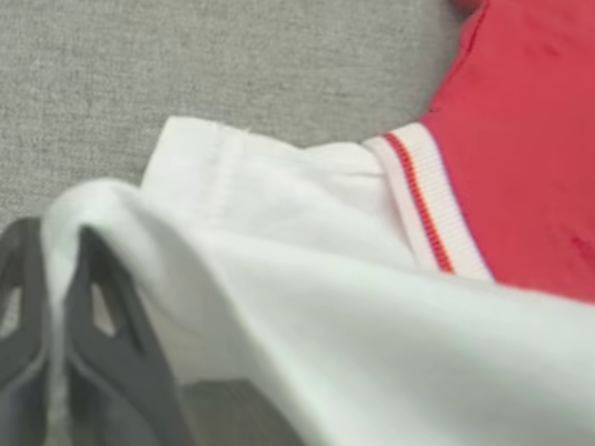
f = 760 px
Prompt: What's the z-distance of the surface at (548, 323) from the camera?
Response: 12.4 centimeters

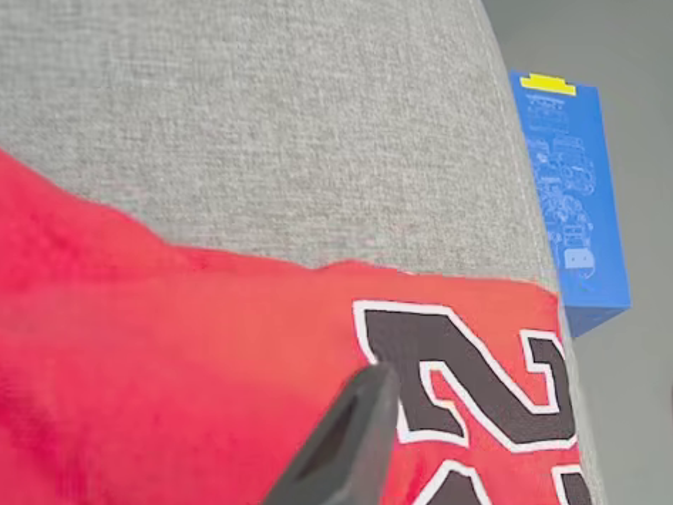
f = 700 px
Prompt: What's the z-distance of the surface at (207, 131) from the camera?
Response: 23.6 centimeters

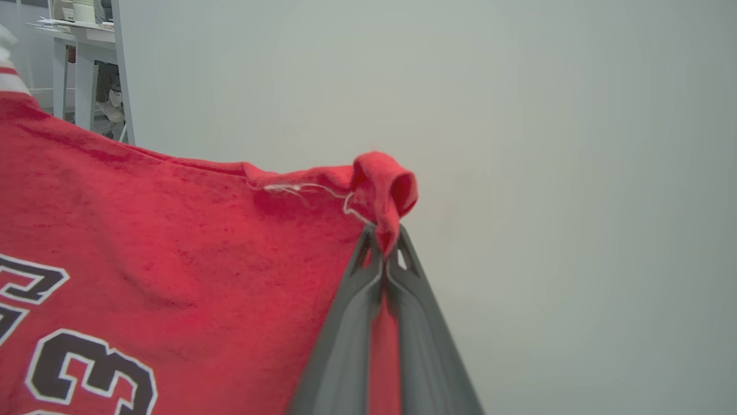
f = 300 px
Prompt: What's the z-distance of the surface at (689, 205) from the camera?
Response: 28.6 centimeters

